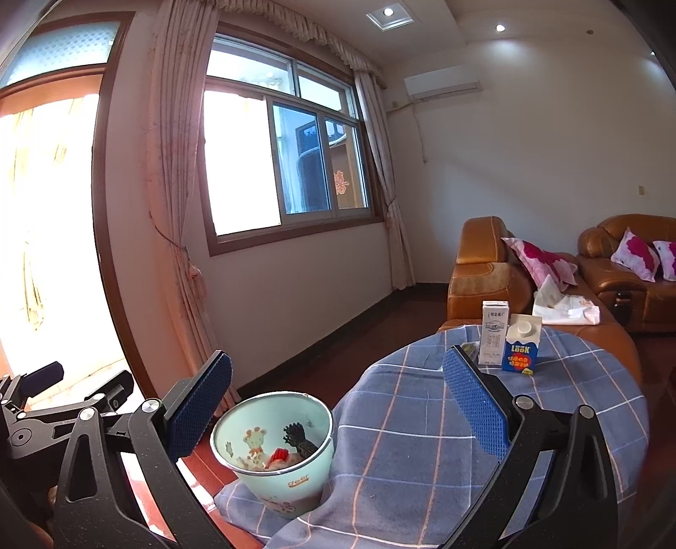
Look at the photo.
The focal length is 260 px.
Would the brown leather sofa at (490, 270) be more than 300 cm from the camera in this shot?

no

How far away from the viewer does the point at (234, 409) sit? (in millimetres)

440 mm

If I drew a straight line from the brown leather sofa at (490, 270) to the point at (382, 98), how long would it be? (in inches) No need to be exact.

98 in

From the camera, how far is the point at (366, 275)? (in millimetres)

2348 mm

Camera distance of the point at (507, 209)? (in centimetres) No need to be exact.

210 cm

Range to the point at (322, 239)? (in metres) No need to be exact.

1.87 m

